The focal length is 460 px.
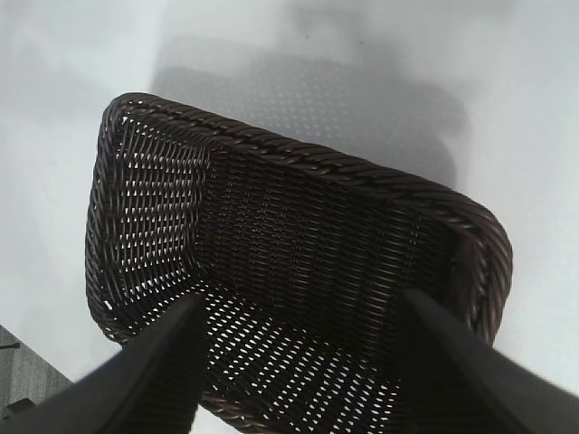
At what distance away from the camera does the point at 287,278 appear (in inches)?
14.17

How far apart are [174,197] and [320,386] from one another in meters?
0.186

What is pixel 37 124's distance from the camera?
1.637 ft

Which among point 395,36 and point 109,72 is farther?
point 109,72

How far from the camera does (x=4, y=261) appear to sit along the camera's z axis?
0.545 meters

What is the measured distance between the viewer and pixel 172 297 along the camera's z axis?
1.236 feet

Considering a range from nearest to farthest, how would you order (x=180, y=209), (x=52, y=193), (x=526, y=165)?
(x=526, y=165)
(x=180, y=209)
(x=52, y=193)

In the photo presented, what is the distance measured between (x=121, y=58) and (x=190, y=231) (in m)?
0.182

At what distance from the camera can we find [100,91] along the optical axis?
45.4 centimetres

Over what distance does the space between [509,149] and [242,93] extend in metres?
0.205

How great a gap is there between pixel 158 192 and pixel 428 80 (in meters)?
0.217

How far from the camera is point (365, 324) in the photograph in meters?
0.332

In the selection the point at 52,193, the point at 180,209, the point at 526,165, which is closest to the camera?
the point at 526,165

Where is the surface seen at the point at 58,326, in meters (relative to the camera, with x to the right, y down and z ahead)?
(-0.253, 0.129, 0.505)

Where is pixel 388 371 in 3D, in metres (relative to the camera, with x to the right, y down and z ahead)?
(0.067, 0.114, 0.324)

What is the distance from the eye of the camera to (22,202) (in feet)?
1.700

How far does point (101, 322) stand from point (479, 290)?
0.270m

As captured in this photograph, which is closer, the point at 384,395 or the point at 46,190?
the point at 384,395

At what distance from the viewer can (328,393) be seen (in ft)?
1.008

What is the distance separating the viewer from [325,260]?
0.345m

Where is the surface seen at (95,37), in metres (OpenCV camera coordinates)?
(-0.192, -0.166, 0.457)

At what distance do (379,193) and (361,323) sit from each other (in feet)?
0.474

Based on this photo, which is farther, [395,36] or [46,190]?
[46,190]
